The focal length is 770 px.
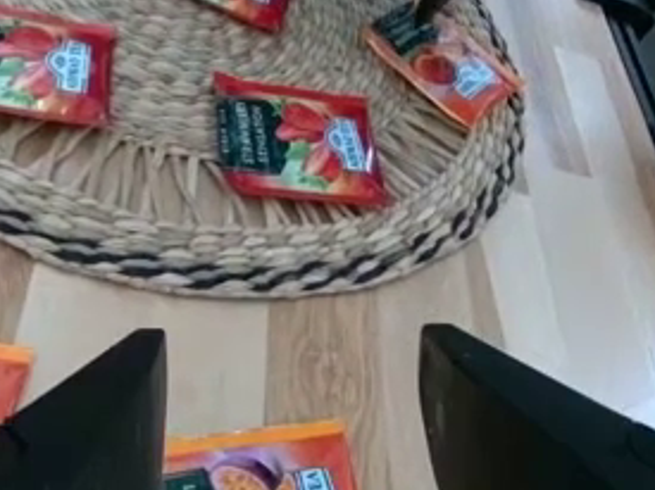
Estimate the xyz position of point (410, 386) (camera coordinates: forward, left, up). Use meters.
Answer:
(0.301, -0.031, -0.054)

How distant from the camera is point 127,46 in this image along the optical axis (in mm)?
332

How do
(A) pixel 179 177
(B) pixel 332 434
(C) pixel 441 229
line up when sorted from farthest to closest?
(C) pixel 441 229 > (A) pixel 179 177 > (B) pixel 332 434

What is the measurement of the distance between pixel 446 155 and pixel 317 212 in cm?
8.7

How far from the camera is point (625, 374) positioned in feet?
1.165

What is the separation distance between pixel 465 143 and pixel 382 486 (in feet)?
0.602

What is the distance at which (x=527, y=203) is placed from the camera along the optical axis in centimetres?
39.1

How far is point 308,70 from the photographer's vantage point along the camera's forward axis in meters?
0.375

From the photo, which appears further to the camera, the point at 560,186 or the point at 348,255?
the point at 560,186

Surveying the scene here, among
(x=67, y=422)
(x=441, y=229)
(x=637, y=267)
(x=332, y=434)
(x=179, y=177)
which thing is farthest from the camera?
(x=637, y=267)

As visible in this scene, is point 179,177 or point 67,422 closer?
point 67,422

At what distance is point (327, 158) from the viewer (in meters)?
0.334

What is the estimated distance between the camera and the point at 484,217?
36.3 cm

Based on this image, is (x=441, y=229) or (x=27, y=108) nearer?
(x=27, y=108)

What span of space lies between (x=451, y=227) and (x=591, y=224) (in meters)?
0.092

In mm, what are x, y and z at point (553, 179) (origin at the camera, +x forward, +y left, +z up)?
(411, -114, 34)

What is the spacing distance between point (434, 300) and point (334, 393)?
0.229ft

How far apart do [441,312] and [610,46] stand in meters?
0.279

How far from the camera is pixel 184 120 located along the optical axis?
0.322 meters

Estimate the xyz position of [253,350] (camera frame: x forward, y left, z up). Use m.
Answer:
(0.279, 0.027, -0.038)

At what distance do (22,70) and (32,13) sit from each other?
37 millimetres

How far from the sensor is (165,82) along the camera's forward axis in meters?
0.330

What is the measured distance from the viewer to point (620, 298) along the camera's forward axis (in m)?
0.382
